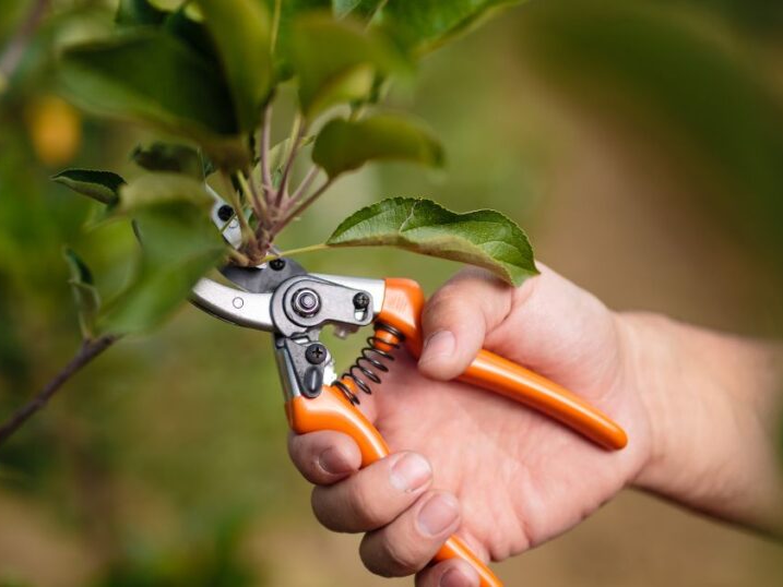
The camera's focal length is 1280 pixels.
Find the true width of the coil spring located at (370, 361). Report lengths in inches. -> 0.5
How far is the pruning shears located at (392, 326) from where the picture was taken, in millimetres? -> 539
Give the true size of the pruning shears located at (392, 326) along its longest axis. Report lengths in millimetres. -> 183
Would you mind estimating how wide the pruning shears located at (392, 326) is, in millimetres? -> 67
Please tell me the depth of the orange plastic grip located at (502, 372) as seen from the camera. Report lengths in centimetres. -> 54.7
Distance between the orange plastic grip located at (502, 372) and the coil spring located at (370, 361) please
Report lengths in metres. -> 0.058
